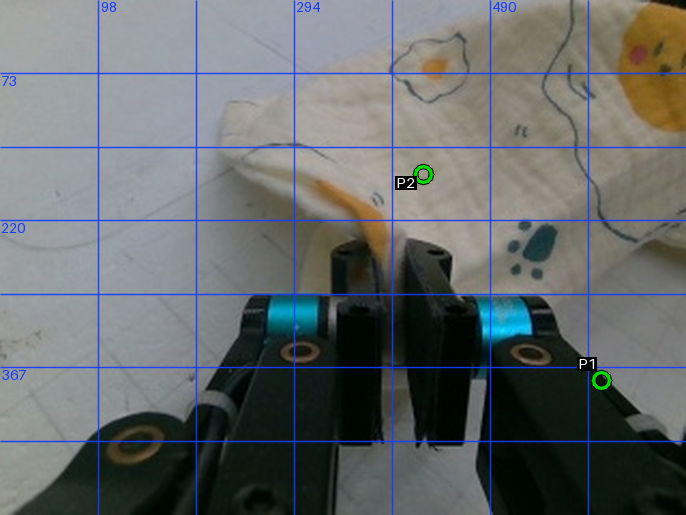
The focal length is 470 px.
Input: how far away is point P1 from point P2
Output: Approx. 0.111 meters
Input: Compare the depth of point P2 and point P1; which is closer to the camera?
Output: Point P1
